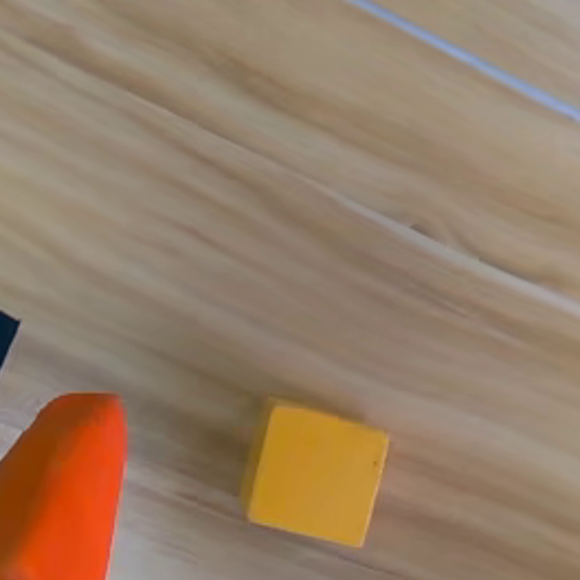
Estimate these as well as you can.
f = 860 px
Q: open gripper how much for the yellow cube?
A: Just about 4 centimetres.
